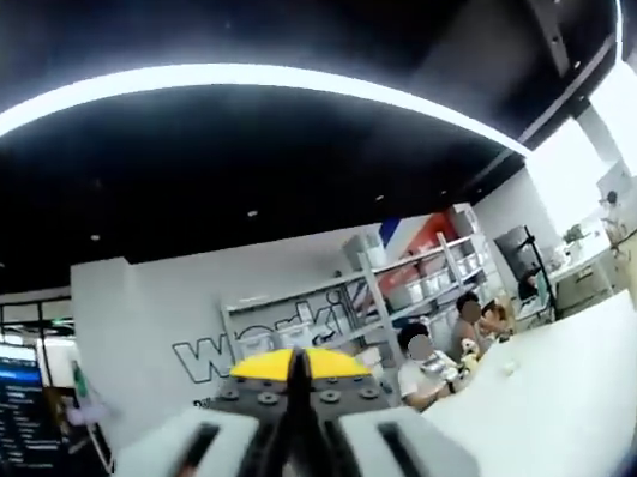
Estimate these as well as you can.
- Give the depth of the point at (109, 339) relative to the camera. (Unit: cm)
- About 172.5 centimeters.
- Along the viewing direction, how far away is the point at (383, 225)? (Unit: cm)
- About 402.7 centimeters.
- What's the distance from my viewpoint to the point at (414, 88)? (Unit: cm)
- About 198.7 centimeters.
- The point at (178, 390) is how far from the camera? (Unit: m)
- About 1.903 meters.
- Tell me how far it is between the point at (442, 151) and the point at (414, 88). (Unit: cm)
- About 117.1 centimeters.
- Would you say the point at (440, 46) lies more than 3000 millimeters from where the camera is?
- No.
